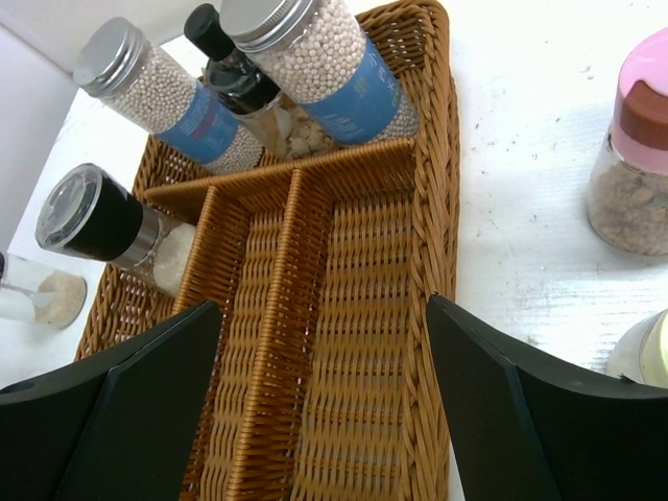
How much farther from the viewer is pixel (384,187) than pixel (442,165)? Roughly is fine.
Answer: Roughly 7 cm.
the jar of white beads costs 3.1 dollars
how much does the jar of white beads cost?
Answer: it costs 3.1 dollars.
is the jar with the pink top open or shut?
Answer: shut, lid on
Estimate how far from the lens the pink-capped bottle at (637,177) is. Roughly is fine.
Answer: It's roughly 17 cm from the lens.
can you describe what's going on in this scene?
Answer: a brown woven basket with dividers sits on a white surface, with several jars and bottles in its back and left sections and empty space in the others. more containers stand outside the basket on both sides. two dark gripper fingers reach in from the bottom of the view.
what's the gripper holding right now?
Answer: it isn't holding anything, there's nothing between the two dark fingers.
